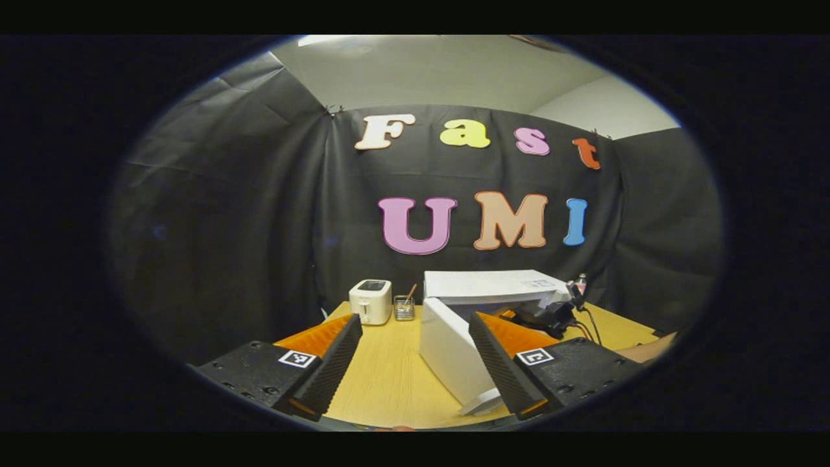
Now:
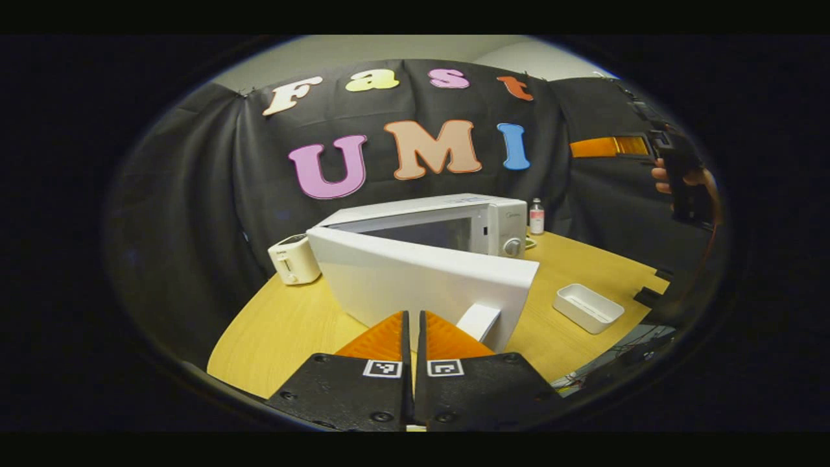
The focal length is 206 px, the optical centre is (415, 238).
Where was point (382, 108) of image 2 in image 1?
[473, 172]
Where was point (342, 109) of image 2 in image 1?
[436, 164]
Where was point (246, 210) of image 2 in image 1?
[321, 242]
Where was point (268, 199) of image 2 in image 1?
[349, 238]
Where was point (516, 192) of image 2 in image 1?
[567, 266]
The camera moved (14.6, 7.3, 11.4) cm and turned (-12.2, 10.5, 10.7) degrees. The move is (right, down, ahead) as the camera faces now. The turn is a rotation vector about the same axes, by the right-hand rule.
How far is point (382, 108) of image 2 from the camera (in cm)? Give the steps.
In image 1: (473, 172)
Lens distortion: too large to triangulate
Depth ≈ 63.7 cm
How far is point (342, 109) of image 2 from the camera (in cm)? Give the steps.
In image 1: (436, 164)
Lens distortion: too large to triangulate
Depth ≈ 61.1 cm
